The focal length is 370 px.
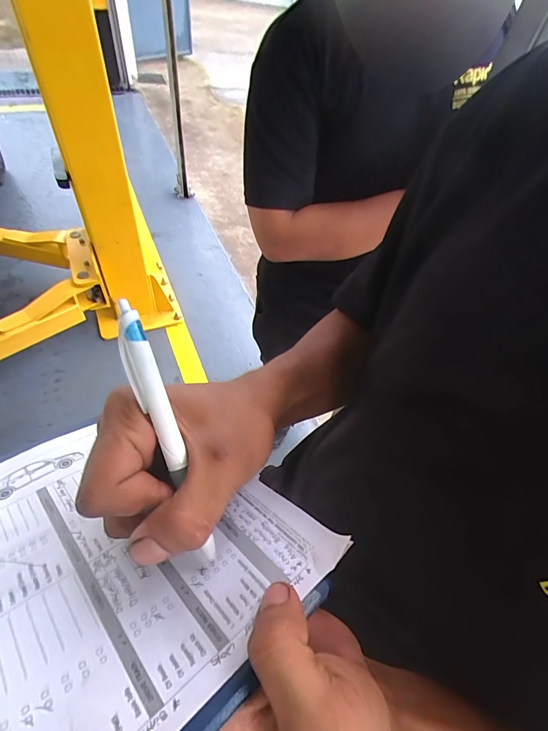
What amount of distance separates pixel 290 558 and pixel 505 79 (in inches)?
12.29

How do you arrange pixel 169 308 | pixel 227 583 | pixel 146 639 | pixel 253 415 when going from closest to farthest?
pixel 146 639 < pixel 227 583 < pixel 253 415 < pixel 169 308

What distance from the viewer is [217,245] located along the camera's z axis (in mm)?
2385

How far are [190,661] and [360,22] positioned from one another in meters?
0.753

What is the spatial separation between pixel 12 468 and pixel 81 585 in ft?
0.388

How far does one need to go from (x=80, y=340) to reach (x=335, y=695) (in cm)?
183.3

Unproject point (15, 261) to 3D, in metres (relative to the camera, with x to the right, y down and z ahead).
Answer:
(-1.373, -0.551, 1.953)

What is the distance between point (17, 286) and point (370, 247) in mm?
2067

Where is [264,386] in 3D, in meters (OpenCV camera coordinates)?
(-0.007, 0.014, 0.244)

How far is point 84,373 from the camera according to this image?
5.624 feet

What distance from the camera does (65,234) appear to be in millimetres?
1727

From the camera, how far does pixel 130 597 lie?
0.179 m

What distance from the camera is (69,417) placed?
5.258ft

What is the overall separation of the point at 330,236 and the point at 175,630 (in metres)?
0.604

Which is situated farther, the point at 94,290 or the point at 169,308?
the point at 169,308

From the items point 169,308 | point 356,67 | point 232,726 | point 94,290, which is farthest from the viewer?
point 169,308

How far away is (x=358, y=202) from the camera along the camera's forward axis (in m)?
0.626

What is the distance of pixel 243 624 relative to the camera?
6.68 inches

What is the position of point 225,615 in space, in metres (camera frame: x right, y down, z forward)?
(-0.023, 0.118, 0.173)

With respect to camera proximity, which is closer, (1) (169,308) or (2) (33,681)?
(2) (33,681)

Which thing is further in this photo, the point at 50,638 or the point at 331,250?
the point at 331,250

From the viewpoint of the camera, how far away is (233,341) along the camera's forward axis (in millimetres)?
1848

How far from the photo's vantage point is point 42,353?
63.22 inches
